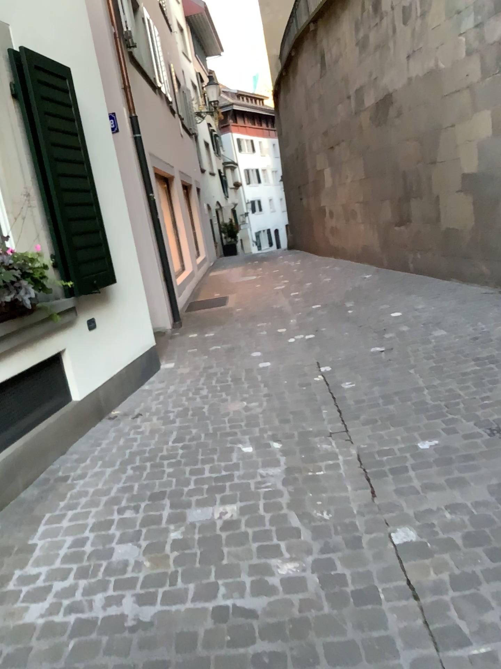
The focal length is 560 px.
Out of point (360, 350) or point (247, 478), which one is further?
point (360, 350)

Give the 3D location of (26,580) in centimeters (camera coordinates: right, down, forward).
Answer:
(-89, 100, 221)

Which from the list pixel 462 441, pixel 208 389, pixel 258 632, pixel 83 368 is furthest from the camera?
pixel 208 389

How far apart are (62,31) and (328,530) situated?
385 cm

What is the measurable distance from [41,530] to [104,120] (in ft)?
10.7

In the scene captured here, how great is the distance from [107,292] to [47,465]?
4.67ft

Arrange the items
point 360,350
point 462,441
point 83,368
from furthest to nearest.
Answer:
point 360,350, point 83,368, point 462,441

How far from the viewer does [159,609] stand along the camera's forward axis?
1.96 metres

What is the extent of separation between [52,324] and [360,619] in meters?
2.37

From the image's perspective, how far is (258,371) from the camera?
4551 mm

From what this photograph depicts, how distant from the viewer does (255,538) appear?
7.55 feet

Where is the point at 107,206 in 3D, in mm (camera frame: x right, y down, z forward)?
(-1113, -943, 4352)

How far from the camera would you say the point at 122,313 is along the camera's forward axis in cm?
444

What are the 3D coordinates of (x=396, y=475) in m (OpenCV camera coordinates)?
(0.70, 0.70, 2.64)

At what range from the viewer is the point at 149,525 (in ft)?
8.14

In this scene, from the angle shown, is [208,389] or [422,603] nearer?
[422,603]

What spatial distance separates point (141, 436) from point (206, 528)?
1.22 meters

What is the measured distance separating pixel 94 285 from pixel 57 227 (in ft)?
1.80

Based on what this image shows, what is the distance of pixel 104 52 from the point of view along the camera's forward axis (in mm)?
4930

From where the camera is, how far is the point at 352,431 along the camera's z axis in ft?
10.5

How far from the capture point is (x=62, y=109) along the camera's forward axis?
3.62 metres

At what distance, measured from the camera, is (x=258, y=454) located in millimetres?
3066

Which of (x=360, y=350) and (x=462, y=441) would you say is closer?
(x=462, y=441)
